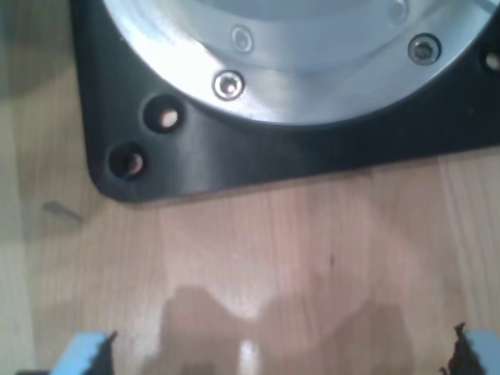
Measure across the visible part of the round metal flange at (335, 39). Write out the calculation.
Physical size ≈ 9.3 cm
Edge pixels: (125, 39), (473, 39)
Size in pixels = 473 − 125 = 348 px
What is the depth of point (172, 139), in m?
0.17
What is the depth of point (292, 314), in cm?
16.9
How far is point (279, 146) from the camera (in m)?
0.16
